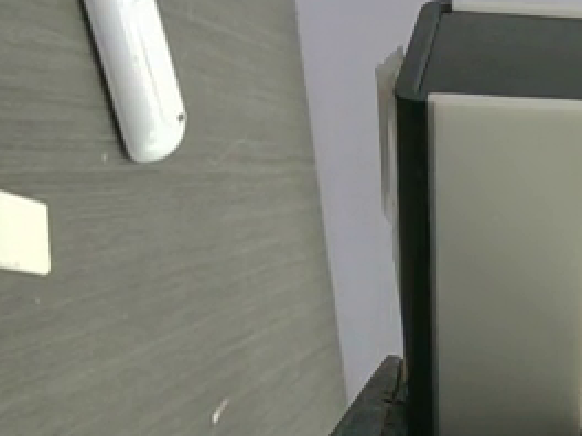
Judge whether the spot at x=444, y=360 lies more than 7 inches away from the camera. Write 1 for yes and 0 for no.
0
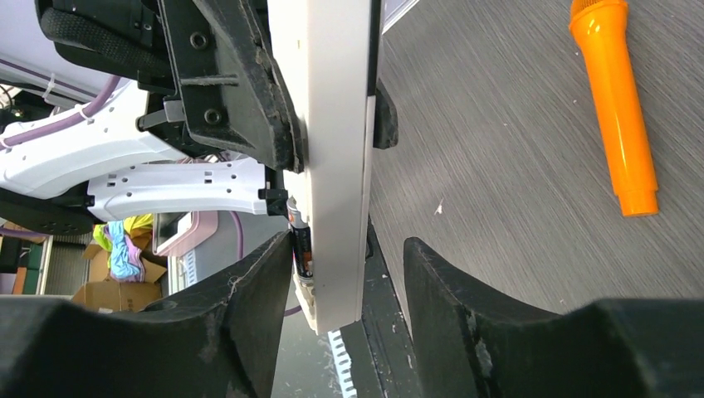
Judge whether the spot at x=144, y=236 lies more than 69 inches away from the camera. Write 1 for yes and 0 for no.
1
